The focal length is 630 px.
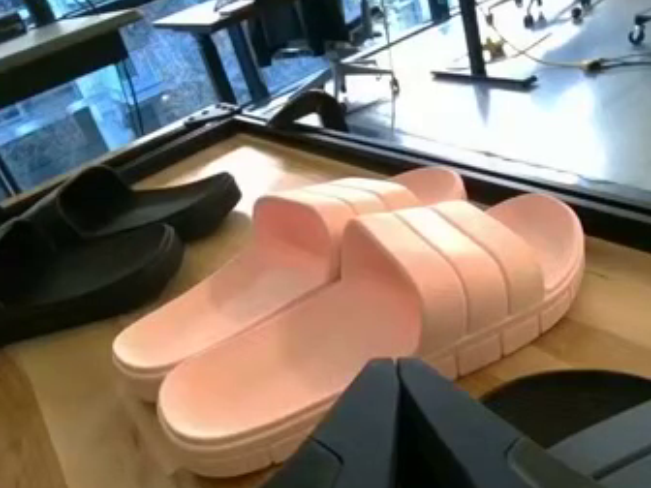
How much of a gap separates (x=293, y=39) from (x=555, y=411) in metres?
3.617

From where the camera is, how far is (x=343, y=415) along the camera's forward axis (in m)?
0.080

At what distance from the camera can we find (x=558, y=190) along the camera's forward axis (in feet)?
1.333

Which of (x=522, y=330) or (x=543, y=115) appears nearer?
(x=522, y=330)

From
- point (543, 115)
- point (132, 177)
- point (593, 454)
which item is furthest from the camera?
point (543, 115)

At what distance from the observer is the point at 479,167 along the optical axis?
0.467 metres

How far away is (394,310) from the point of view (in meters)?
0.317

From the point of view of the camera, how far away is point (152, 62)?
341.5 cm

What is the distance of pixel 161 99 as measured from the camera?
11.435 ft

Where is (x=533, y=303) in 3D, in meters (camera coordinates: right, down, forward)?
(0.103, 0.029, 0.306)

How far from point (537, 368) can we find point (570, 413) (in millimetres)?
81

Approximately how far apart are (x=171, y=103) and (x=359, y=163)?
10.246ft

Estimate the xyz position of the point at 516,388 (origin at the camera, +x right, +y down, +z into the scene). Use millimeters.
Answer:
(77, 58, 249)

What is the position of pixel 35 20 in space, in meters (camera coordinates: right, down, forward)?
(-0.682, -0.526, 1.519)

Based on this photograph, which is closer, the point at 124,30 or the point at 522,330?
the point at 522,330

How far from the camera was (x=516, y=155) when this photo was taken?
2560 mm

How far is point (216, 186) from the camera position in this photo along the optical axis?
1.841ft

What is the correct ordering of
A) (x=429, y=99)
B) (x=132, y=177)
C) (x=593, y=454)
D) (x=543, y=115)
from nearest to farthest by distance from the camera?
(x=593, y=454) < (x=132, y=177) < (x=543, y=115) < (x=429, y=99)

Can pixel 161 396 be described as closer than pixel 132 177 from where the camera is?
Yes

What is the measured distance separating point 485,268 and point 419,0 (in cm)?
417.5

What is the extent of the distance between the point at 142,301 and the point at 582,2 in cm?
407.2

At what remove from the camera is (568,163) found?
7.841ft

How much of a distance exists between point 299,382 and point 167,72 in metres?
3.404
